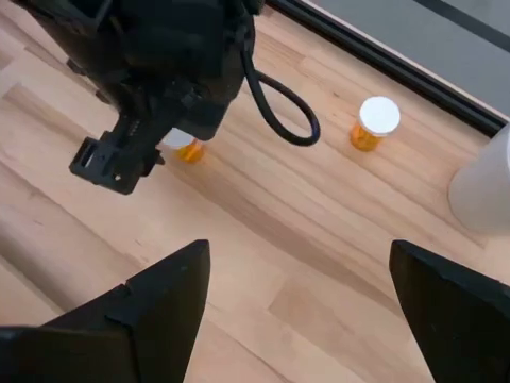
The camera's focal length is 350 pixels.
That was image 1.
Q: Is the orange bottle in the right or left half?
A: Right.
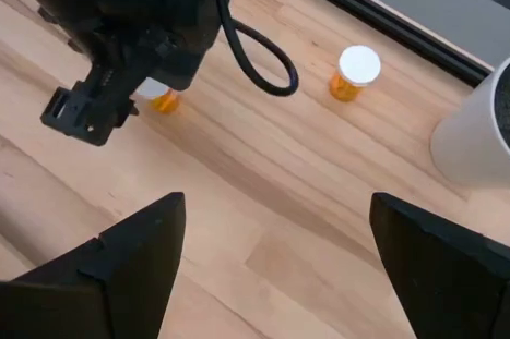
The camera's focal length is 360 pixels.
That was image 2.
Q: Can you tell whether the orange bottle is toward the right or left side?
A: Right.
